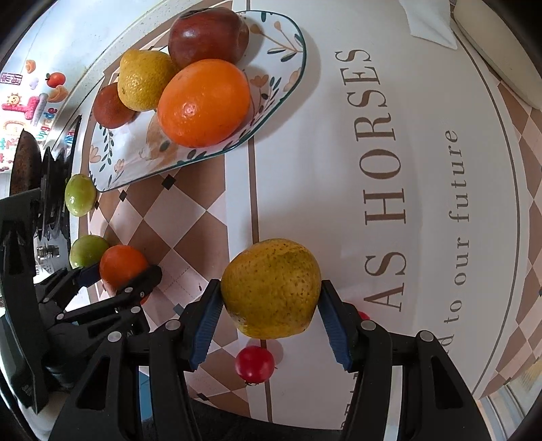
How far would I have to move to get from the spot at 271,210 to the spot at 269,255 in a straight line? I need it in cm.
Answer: 5.0 centimeters
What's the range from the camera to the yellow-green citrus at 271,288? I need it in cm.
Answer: 9.1 centimeters
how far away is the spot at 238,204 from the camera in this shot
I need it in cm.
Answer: 14.9 centimeters
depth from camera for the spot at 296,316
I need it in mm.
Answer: 93 millimeters
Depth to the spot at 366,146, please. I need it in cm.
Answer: 11.8 centimeters
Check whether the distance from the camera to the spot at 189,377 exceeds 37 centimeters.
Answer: no
